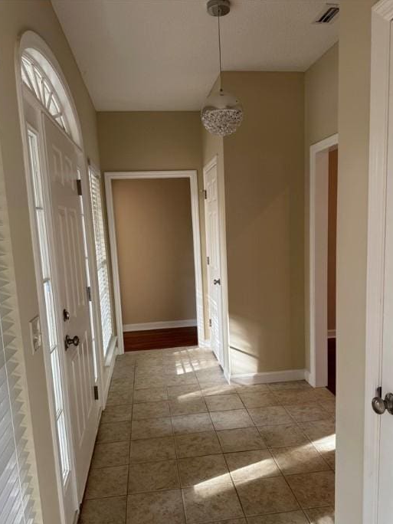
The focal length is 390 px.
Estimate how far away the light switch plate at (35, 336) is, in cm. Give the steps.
Endpoints: (34, 317), (37, 350)
Physical size: about 13.1 cm
Size in pixels = sqrt((37 - 34)^2 + (350 - 317)^2) = 33 px
Depth = focal length * physical size / size in pixels = 390 * 13.1 / 33 = 154.8 cm
